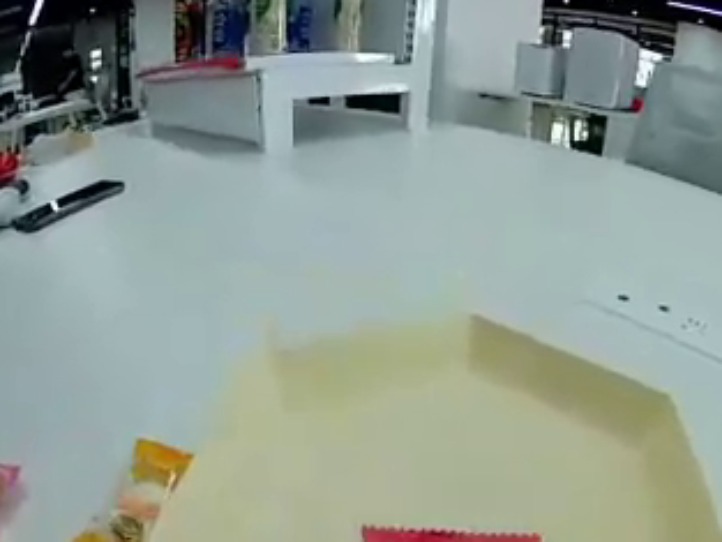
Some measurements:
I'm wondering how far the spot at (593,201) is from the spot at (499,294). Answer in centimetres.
33.0
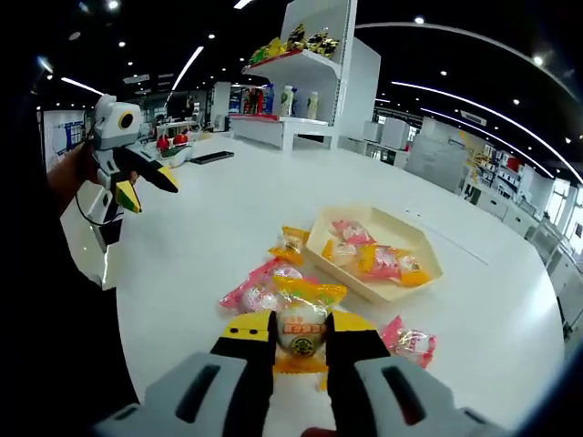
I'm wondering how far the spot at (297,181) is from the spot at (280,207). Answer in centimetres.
16.6
